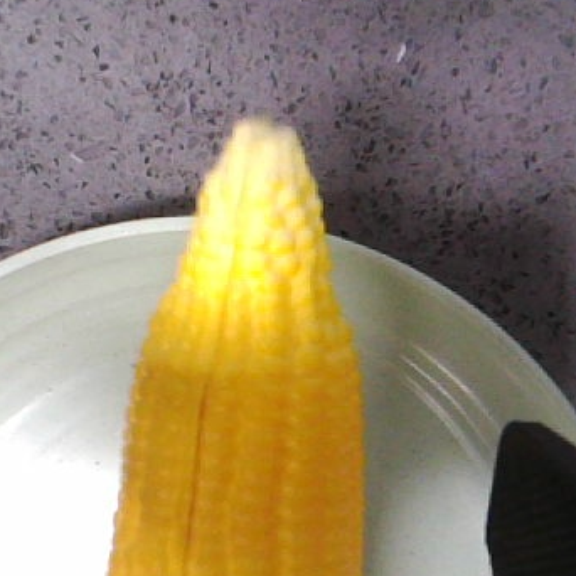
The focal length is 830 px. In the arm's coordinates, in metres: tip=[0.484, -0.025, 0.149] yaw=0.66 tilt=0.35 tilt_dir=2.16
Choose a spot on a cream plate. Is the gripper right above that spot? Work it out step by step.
Cream plate: at (26, 349)
Spot straight below the gripper: (229, 434)
Gap right in the picture ≈ -0.045 m
Gap up in the picture ≈ 0.010 m
Picture right, in the arm's axes = (cos(yaw), sin(yaw)) = (cos(0.66), sin(0.66)) = (0.790, 0.613)
Picture up, in the arm's axes = (-sin(yaw), cos(yaw)) = (-0.613, 0.790)
Move = gap right * picture right + gap up * picture up = -0.045 * (0.790, 0.613) + 0.010 * (-0.613, 0.790) = (-0.042, -0.020) m
Target = tip + move = (0.484, -0.025) + (-0.042, -0.020) = (0.442, -0.045) m
Length of the move = sqrt((-0.042)^2 + (-0.020)^2) = 0.047 m
Lined up (within 0.02 m)? 0.047 >= 0.02, so no
